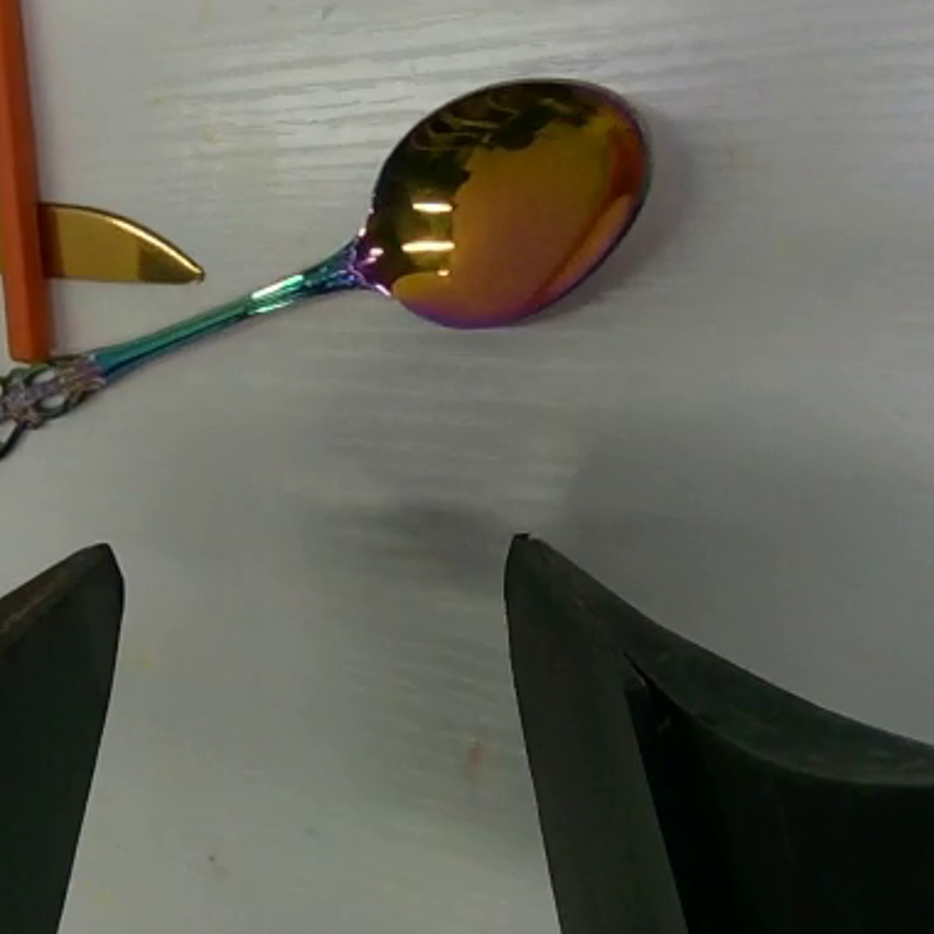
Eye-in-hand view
> If arms enter from the left and right edges of the photo and the nearer arm always does the grasp, should the right arm take the gold blade seen at column 87, row 247?
no
> If the robot was trying to centre the gold blade seen at column 87, row 247, did its aim overshoot to the right?
yes
